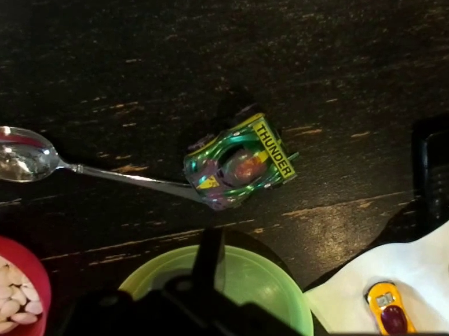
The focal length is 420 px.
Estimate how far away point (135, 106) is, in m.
0.336
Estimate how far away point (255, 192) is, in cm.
36.3
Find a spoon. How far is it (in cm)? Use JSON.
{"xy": [6, 152], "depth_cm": 31.9}
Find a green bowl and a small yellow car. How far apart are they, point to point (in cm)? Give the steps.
Green bowl: at (259, 283), depth ≈ 38.3 cm
Small yellow car: at (382, 295), depth ≈ 38.2 cm
Difference across the image ≈ 11.1 cm
Depth difference = 38.3 − 38.2 = 0.1 cm
Total distance = √(difference across the image² + depth difference²) = √(11.1² + 0.1²) = 11.1 cm
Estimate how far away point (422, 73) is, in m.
0.347
